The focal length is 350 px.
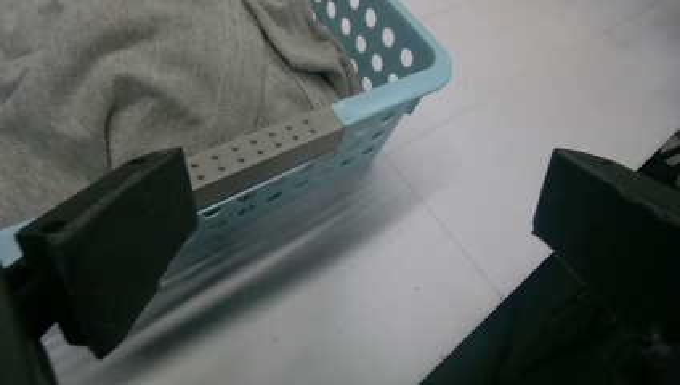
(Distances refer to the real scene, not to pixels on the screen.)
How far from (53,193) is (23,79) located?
0.146ft

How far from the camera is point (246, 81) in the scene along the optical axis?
6.56 inches

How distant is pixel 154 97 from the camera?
14.7cm

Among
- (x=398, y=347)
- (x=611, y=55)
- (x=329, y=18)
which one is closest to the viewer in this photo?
(x=398, y=347)

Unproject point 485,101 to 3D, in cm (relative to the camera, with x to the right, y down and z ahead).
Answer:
(10.9, -6.8, 26.0)

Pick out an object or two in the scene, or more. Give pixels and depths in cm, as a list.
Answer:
- grey studded strip (265, 153): 10.7 cm
- cloth (151, 76): 14.5 cm

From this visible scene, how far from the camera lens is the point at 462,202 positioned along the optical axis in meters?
0.21

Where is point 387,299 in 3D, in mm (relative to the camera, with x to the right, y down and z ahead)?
(24, 55, 179)

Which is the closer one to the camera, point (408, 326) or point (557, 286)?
point (408, 326)

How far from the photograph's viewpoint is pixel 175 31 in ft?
0.50

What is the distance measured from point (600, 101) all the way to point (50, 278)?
0.36 metres

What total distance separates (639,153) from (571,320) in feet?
0.53

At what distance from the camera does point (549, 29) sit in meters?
0.32

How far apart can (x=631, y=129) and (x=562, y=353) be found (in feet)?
0.67

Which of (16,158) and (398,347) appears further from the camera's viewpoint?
(398,347)

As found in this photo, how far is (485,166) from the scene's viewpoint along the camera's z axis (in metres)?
0.23

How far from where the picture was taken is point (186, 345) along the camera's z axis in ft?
0.50

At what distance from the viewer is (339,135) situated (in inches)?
4.80
